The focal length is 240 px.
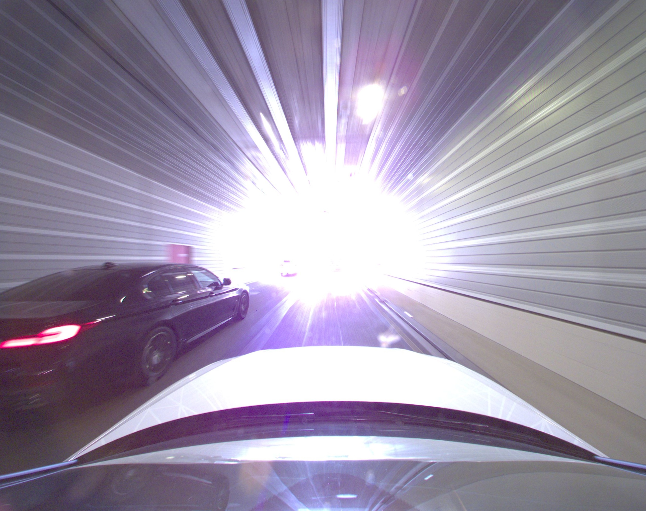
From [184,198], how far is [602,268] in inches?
446

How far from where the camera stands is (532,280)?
329cm

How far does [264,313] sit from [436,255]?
188 inches

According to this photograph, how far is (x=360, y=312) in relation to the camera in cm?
666

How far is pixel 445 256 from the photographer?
5738 mm

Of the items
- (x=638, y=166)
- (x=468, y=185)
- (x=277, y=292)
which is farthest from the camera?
(x=277, y=292)

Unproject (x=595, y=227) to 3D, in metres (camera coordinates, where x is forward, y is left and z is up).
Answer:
(2.52, -2.78, 0.27)

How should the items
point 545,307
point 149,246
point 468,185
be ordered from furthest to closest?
point 149,246 → point 468,185 → point 545,307

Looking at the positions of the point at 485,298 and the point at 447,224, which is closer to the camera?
the point at 485,298

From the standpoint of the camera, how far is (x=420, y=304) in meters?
7.36

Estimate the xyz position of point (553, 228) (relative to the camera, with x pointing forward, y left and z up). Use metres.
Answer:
(2.98, -2.78, 0.31)

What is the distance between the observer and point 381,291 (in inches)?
399

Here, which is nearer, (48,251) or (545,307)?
(545,307)

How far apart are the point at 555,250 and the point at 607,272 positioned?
58cm

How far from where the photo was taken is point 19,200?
4.55 metres

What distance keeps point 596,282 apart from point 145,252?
990 centimetres

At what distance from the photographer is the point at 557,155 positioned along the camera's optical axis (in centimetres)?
290

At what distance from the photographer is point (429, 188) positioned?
6593 millimetres

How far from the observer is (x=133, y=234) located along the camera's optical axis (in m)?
7.13

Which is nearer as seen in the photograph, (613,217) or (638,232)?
(638,232)

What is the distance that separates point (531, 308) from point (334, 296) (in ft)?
21.0

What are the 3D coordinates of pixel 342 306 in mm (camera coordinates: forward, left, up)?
(7391, -449, -1572)

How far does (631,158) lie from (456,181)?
3.06m
